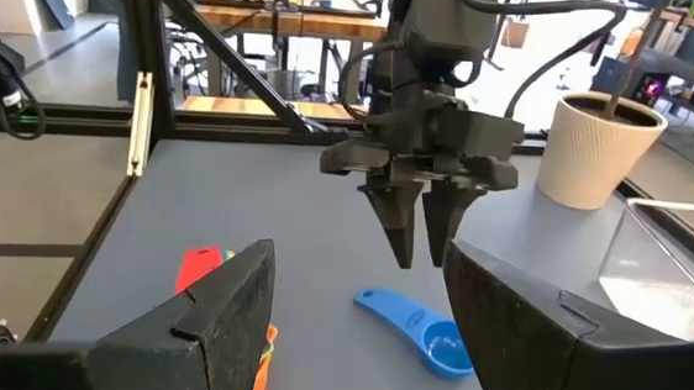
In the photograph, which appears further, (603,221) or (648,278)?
(603,221)

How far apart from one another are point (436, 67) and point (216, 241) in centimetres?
31.5

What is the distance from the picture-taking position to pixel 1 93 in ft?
2.139

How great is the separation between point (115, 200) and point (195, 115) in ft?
0.838

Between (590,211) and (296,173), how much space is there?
44.4 centimetres

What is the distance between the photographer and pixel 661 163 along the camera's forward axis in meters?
3.286

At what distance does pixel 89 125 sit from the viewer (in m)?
0.697

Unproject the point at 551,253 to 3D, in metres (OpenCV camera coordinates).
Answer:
(0.257, 0.074, 0.516)

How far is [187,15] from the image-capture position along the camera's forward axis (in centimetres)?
57.9

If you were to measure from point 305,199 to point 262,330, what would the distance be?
1.565 ft

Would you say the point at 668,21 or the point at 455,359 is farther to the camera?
the point at 668,21

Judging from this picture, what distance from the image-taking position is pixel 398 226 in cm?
33.2

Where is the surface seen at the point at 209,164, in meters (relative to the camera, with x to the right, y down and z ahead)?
(-0.216, -0.047, 0.625)

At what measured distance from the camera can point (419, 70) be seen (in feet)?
1.072

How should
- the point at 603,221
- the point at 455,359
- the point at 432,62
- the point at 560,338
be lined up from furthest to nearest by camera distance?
1. the point at 603,221
2. the point at 455,359
3. the point at 432,62
4. the point at 560,338

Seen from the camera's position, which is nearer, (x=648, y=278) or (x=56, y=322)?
(x=56, y=322)

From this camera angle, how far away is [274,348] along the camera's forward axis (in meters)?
0.351

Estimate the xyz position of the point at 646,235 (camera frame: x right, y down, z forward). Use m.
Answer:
(0.410, 0.055, 0.565)

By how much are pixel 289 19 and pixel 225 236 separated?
1.442 m

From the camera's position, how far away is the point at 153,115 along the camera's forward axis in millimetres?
662

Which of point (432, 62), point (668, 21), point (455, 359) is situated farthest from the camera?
point (668, 21)

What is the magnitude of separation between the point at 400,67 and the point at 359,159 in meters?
0.107

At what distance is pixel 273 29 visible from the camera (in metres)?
1.720
